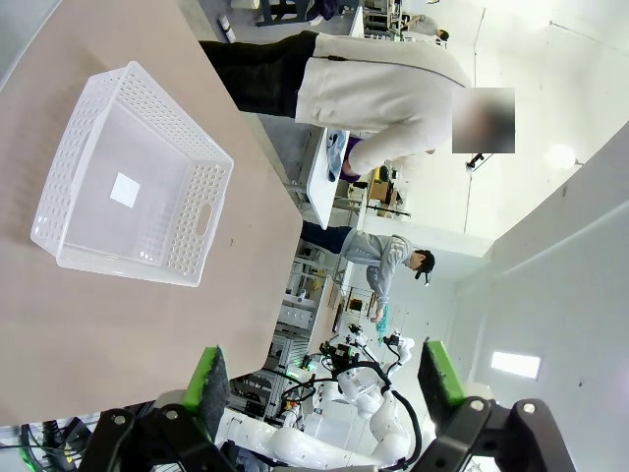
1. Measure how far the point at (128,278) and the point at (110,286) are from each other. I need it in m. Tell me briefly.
It's about 0.048m.
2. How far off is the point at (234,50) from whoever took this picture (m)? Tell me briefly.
Somewhere near 1.054m.
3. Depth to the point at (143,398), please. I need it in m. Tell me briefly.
Looks like 0.610m.
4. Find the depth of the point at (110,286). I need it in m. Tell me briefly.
I'd say 0.483m.
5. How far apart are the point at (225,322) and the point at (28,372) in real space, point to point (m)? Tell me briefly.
approx 0.739m
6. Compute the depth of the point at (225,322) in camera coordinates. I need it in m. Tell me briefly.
1.046m from the camera.
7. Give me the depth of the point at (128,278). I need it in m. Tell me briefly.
Roughly 0.530m from the viewpoint.
